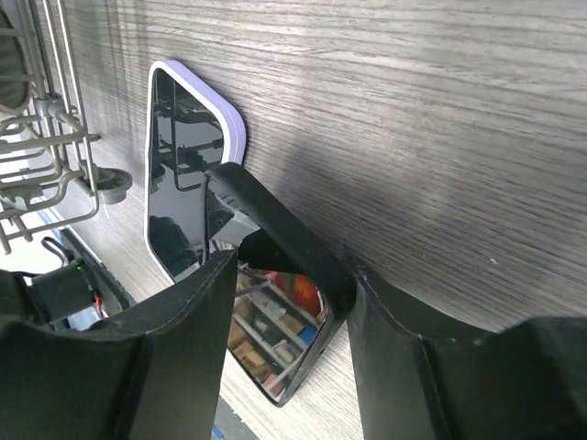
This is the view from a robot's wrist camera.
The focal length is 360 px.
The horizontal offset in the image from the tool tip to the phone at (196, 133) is five centimetres to the left.
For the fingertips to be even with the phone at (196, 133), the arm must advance seven centimetres.
